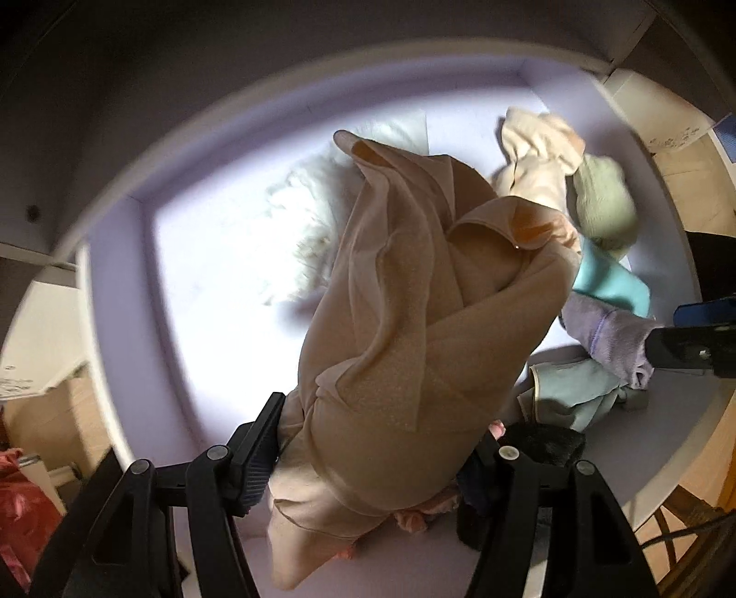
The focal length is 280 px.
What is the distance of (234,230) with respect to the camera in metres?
0.25

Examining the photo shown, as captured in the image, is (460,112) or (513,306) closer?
(513,306)

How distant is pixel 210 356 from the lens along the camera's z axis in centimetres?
26.1

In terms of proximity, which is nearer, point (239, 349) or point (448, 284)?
point (448, 284)

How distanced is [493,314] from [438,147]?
22.2 cm

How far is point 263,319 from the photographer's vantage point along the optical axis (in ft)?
0.83

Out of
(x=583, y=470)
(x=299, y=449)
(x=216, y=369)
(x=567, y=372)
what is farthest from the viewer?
(x=216, y=369)

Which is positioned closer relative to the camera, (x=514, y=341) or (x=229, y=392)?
(x=514, y=341)

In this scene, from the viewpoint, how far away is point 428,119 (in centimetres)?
22.6

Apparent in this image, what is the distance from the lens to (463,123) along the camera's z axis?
8.71 inches

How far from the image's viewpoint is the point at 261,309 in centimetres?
25.3

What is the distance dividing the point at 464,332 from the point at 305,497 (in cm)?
7.9

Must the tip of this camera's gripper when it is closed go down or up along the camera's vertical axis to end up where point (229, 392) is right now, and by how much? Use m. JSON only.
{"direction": "down", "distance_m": 0.039}

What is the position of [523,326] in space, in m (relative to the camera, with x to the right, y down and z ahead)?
(0.047, 0.002, 0.074)

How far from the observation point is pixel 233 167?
0.25 m

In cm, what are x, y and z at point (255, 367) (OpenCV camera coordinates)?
(-10.4, 4.6, 25.6)

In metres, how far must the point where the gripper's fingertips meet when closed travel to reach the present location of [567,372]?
0.18

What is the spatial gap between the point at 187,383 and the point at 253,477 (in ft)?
0.82

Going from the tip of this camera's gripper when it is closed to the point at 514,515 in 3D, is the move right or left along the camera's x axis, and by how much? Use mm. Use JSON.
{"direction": "right", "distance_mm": 36}

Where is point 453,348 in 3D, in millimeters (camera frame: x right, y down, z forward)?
(25, 8, 75)

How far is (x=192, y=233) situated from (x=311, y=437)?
0.902ft

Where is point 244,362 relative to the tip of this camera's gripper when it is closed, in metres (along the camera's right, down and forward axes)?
(-0.116, 0.006, 0.126)

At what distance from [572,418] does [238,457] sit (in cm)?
25.2

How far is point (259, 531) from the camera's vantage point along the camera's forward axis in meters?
0.23

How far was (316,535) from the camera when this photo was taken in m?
0.09

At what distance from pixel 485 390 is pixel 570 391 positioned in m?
0.18

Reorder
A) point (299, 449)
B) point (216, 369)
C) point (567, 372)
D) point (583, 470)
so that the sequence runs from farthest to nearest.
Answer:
point (216, 369) > point (567, 372) > point (299, 449) > point (583, 470)
